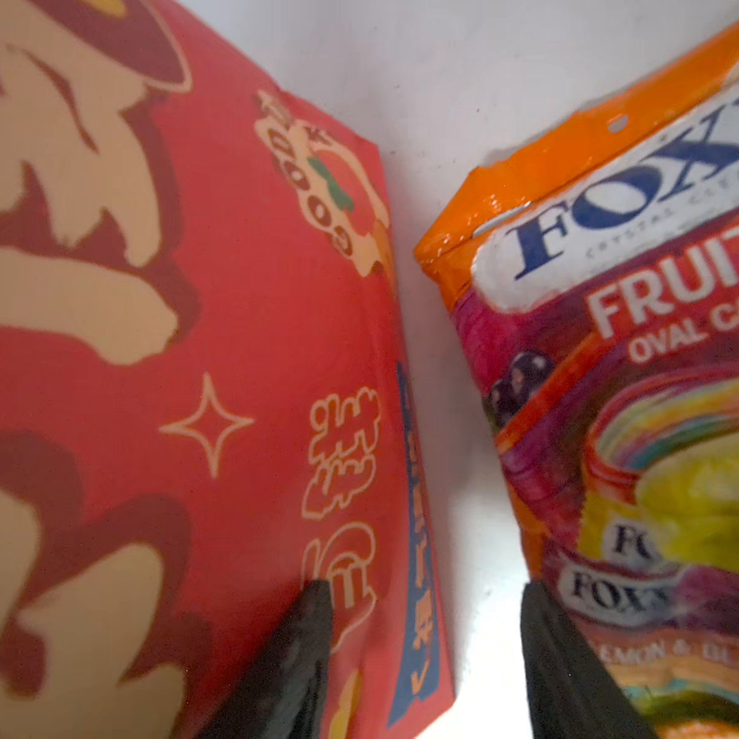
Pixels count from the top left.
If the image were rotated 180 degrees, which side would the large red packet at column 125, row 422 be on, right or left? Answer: right
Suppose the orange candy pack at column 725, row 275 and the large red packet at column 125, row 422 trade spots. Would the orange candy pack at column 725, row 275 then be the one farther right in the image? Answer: no
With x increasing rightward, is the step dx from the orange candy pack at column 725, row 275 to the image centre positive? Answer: no
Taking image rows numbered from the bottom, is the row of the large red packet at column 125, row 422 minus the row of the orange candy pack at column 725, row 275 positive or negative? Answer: negative
